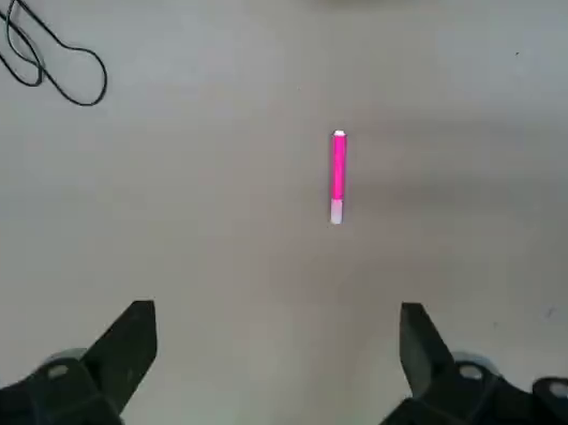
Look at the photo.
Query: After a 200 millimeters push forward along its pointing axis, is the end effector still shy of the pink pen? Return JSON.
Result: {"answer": true}
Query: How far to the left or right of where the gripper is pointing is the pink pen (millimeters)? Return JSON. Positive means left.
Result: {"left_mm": -48}
